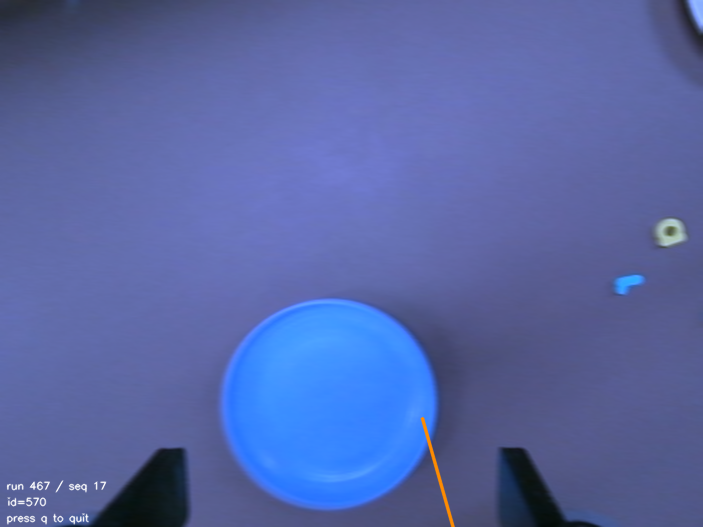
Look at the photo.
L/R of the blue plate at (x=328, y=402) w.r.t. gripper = Left.
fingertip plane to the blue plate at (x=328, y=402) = 33.5 centimetres.
